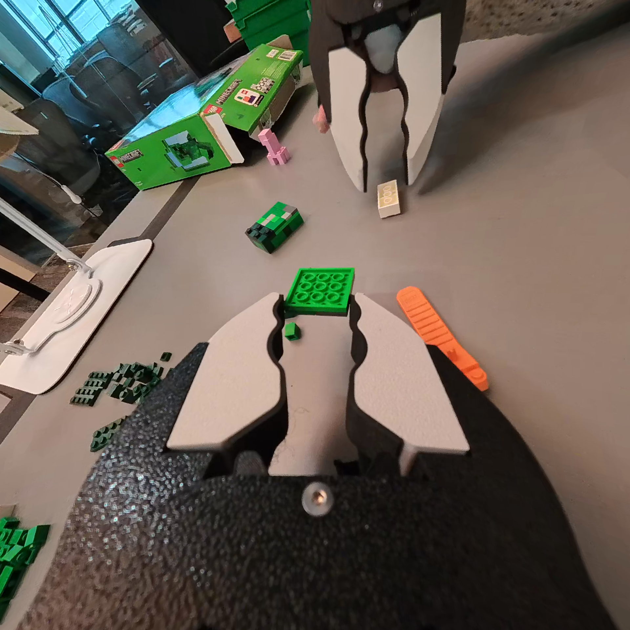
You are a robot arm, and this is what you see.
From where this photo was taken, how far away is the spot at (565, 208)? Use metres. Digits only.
0.163
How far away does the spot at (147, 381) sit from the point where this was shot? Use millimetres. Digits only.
227
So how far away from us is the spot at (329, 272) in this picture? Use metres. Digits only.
0.148
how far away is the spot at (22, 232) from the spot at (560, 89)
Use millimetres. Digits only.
4315
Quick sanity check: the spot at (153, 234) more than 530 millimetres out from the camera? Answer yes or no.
No
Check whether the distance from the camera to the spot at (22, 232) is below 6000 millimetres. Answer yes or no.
Yes
